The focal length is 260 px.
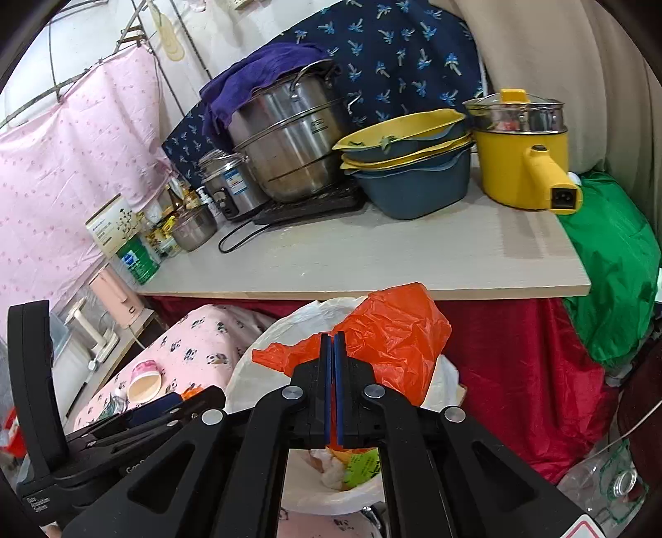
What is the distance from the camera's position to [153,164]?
39.00 inches

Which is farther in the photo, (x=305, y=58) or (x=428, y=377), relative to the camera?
(x=305, y=58)

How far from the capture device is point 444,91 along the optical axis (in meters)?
0.46

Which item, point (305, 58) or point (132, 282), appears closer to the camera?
point (305, 58)

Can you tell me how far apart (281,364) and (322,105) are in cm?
48.6

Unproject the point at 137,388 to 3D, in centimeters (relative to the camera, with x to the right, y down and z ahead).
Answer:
(-35.3, 19.8, 33.1)

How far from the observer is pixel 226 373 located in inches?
13.48

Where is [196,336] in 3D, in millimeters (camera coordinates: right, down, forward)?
(-254, 108, 423)

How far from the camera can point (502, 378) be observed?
0.39 metres

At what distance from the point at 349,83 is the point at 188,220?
0.70 meters

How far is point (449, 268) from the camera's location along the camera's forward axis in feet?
0.92

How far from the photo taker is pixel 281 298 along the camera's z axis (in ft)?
1.29

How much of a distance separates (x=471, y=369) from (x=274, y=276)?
1.353 ft

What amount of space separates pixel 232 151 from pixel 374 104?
46.7 cm

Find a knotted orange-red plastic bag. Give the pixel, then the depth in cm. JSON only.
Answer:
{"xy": [393, 331], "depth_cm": 13.7}

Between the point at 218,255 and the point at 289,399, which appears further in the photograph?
the point at 218,255

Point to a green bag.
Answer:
(612, 265)

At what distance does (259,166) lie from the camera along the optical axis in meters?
0.50

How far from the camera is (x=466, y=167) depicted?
1.121ft
